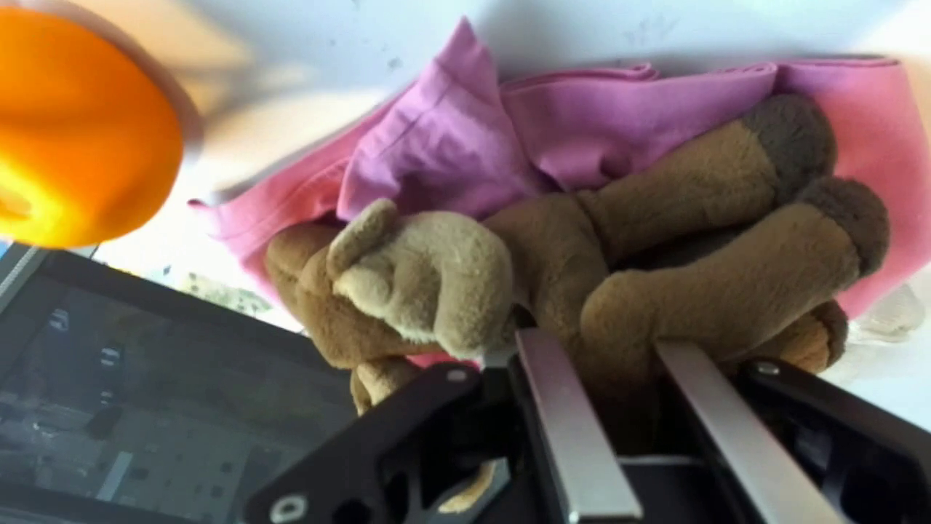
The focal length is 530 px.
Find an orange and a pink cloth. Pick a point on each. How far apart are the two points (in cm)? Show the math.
Orange: pixel (81, 131), depth ~ 15.3 cm
Pink cloth: pixel (611, 109), depth ~ 15.7 cm
Offset across the image ~ 15.3 cm
Depth offset = 15.7 - 15.3 = 0.4 cm
Total distance = sqrt(offset across the image**2 + depth offset**2) = sqrt(15.3**2 + 0.4**2) = 15.3 cm
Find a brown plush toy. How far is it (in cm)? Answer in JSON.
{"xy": [553, 255], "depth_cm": 14.6}
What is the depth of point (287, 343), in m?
1.03
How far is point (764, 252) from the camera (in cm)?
11.7
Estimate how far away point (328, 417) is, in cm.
101.1
